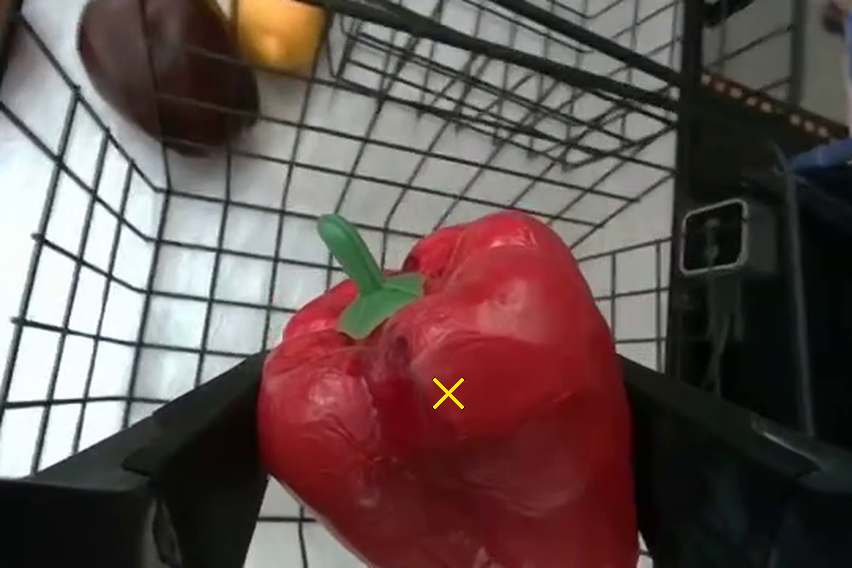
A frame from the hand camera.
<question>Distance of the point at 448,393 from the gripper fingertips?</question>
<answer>41 mm</answer>
